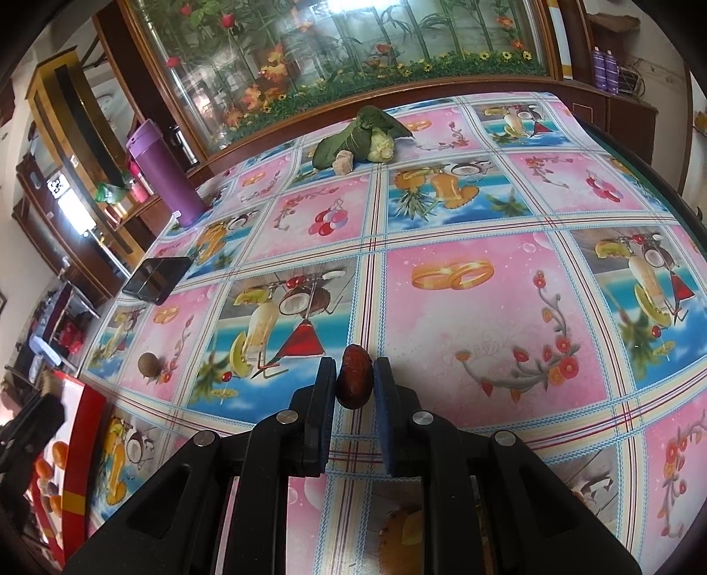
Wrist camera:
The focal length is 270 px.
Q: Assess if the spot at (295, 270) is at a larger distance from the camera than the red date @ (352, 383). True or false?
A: True
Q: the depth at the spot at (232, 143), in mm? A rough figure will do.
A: About 1135 millimetres from the camera.
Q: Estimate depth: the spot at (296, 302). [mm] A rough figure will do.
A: I'd say 194 millimetres.
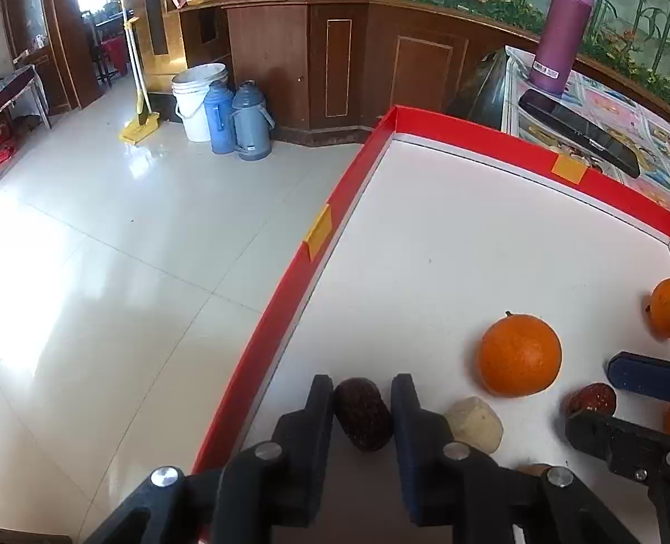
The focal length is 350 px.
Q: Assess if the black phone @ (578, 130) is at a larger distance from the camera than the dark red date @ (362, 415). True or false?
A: True
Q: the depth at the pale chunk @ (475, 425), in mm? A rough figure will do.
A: About 94 millimetres from the camera.
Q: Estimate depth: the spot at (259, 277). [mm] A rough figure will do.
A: I'd say 1110 millimetres.
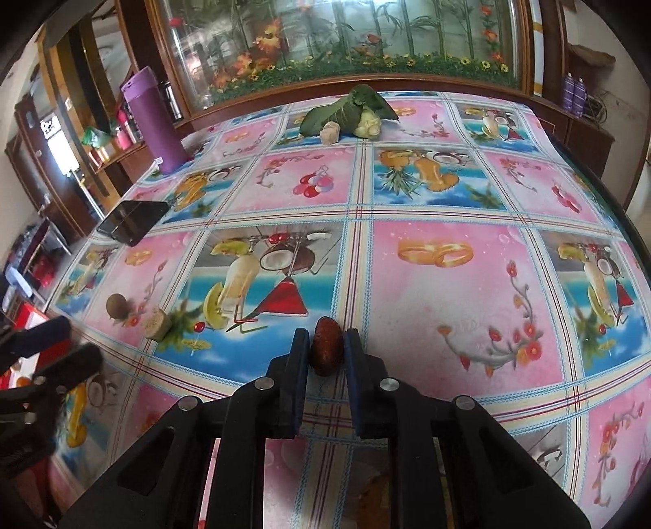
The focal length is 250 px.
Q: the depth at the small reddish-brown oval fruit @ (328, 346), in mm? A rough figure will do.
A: About 116 millimetres from the camera.
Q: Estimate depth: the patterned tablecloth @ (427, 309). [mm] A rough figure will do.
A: I'd say 132 millimetres.
